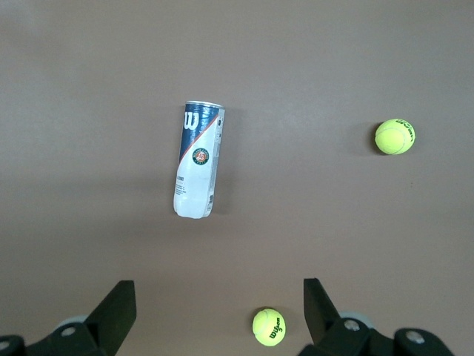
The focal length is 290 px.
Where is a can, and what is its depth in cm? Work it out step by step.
Position in the image: (203, 122)
Endpoints: (191, 217), (206, 101)
Apparent size = √((206 - 191)² + (217 - 101)²) = 117 px
Real size ≈ 20.8 cm
Distance from the camera = focal length × real size / apparent size = 290 × 20.8 / 117 = 51.6 cm
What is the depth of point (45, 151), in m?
0.577
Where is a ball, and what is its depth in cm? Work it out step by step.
Position in the image: (395, 136)
Endpoints: (395, 119), (395, 154)
Apparent size = 154 - 119 = 35 px
Real size ≈ 6.4 cm
Distance from the camera = focal length × real size / apparent size = 290 × 6.4 / 35 = 53.0 cm
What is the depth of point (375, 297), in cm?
61.5
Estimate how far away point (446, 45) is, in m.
0.541
